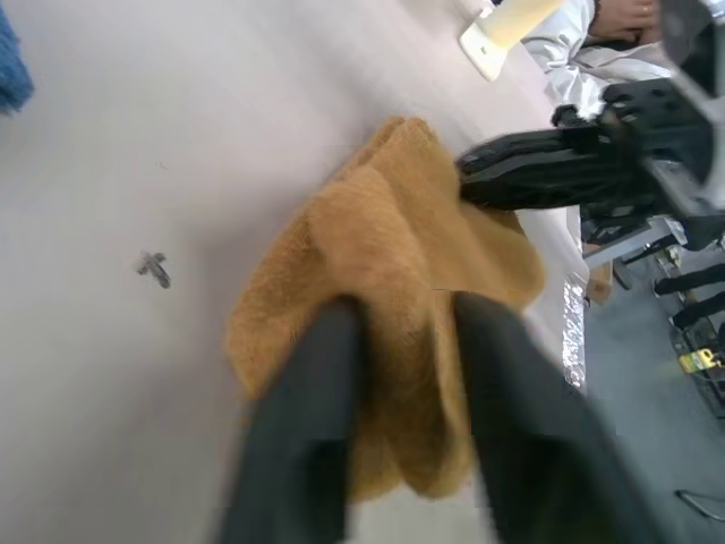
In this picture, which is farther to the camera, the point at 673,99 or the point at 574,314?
the point at 574,314

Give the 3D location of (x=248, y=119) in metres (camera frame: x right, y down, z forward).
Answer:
(-0.038, -0.052, 0.150)

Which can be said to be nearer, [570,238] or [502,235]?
[502,235]

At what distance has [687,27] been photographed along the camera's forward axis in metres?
0.16

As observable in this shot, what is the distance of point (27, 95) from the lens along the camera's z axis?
0.10 m

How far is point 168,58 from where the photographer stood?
13.9 centimetres

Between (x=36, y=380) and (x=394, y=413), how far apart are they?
0.07 metres

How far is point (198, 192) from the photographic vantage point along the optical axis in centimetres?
12.1

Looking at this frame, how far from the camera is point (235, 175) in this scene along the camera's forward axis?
13.2 cm

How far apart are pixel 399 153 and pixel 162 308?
0.10 metres

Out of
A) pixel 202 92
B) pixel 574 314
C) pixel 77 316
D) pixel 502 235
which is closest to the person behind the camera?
pixel 77 316

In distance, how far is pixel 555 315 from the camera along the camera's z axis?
25.3 cm

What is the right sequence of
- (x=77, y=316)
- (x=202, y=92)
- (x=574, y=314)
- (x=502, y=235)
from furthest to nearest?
(x=574, y=314)
(x=502, y=235)
(x=202, y=92)
(x=77, y=316)

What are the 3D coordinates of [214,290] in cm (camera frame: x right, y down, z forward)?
(-3.6, 0.4, 10.8)

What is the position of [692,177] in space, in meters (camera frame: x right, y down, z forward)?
(0.134, -0.039, 0.179)

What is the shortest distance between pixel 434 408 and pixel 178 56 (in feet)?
0.43

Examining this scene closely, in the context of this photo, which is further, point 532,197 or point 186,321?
point 532,197

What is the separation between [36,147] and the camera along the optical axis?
0.325 ft

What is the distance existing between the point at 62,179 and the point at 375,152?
0.10 metres

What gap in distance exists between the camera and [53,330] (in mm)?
86

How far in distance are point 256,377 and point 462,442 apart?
0.04 m

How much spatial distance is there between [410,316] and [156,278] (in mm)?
59

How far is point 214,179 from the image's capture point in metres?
0.13
